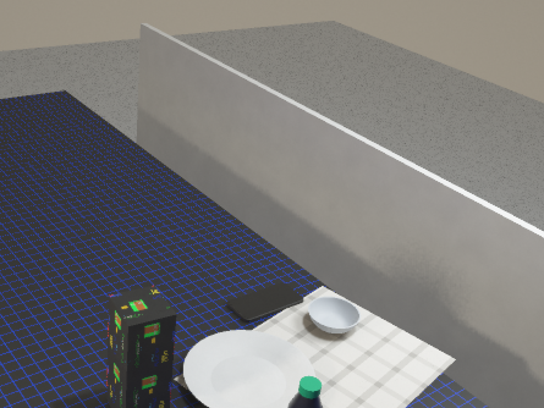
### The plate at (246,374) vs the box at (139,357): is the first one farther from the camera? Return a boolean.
True

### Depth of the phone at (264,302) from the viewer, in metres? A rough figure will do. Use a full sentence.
Measured from the camera, the phone at (264,302) is 1.4 m away.

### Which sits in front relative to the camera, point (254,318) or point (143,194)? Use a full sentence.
Depth-wise, of point (254,318) and point (143,194), the nearer is point (254,318).

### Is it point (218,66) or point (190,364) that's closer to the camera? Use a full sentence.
Between point (218,66) and point (190,364), the one closer to the camera is point (190,364).

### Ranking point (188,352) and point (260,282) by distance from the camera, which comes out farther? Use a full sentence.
Checking point (188,352) against point (260,282), the farther from the camera turns out to be point (260,282).

